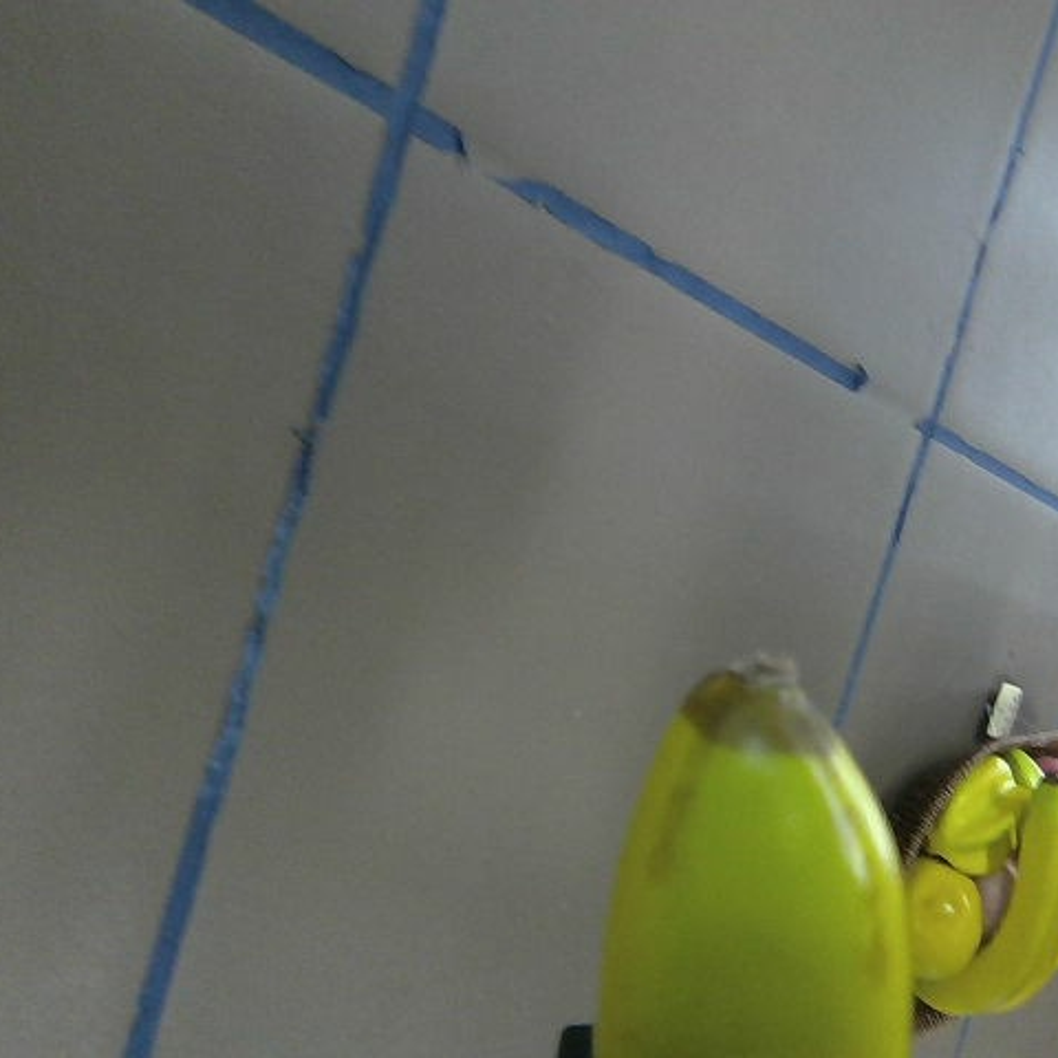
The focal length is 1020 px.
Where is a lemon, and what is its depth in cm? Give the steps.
Position in the image: (946, 904)
Endpoints: (941, 863), (950, 975)
Size in pixels = √((950 - 941)² + (975 - 863)²) = 112 px
True size ≈ 7.2 cm
Distance = focal length × true size / size in pixels = 1020 × 7.2 / 112 = 65.6 cm
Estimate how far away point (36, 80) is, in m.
0.260
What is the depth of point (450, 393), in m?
0.374
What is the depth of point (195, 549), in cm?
32.0
